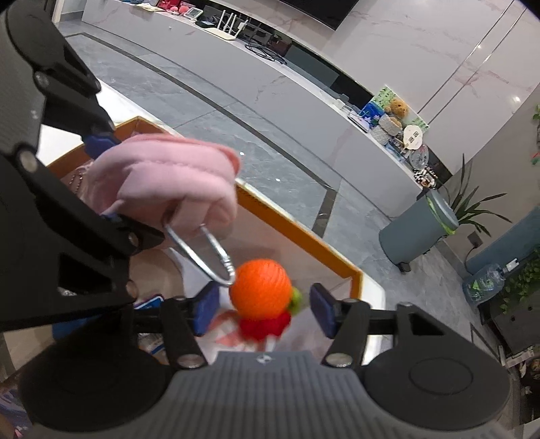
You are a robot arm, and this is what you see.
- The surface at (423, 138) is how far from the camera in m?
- 1.35 m or so.
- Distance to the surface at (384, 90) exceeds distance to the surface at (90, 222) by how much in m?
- Depth difference is 1.19 m.
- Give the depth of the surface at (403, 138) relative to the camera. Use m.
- Estimated at 1.32 m.
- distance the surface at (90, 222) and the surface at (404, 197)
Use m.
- Roughly 1.62 m in a straight line.
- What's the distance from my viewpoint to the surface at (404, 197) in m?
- Roughly 1.40 m from the viewpoint.
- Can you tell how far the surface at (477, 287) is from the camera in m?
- Somewhere near 1.53 m.
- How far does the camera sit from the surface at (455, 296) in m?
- It's roughly 1.50 m from the lens.
